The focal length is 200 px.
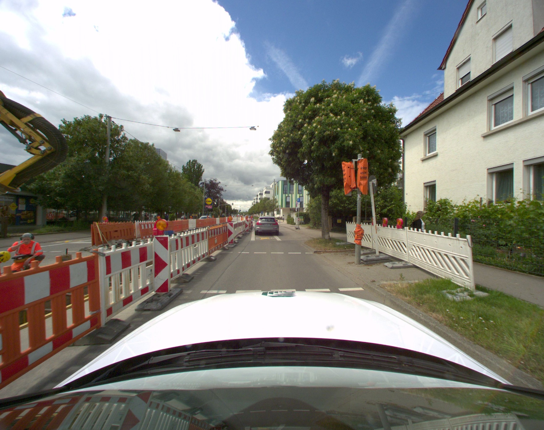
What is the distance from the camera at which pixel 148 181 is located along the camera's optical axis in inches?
795

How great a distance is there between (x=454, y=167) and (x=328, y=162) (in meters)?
7.78

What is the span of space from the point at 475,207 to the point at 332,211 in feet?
42.5

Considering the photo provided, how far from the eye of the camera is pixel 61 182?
1545 centimetres

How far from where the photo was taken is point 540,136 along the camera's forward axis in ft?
23.3

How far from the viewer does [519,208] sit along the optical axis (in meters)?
5.39

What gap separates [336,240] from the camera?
10.4 metres

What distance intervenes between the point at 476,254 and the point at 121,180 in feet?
79.8

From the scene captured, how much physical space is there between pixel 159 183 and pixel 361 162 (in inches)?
1151

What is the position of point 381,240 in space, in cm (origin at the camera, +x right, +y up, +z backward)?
(368, -92, -712)

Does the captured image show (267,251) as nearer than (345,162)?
No

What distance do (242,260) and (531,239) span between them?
791cm

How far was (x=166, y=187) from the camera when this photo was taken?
85.8 feet

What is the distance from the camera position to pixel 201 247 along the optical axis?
6377 millimetres

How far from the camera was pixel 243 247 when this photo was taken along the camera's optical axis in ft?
32.1

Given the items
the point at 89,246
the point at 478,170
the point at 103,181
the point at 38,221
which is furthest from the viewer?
the point at 38,221

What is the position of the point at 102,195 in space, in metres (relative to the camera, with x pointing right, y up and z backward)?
(-15.34, 1.59, -18.00)

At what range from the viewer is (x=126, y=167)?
20.1m

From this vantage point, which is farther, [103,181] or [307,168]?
[103,181]

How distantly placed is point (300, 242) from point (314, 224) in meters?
11.5

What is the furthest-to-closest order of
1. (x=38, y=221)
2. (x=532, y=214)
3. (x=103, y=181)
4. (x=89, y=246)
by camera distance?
(x=38, y=221) > (x=103, y=181) > (x=89, y=246) > (x=532, y=214)

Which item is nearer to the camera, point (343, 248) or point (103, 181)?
point (343, 248)

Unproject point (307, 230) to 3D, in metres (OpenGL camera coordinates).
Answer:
(3.08, -1.61, -19.82)
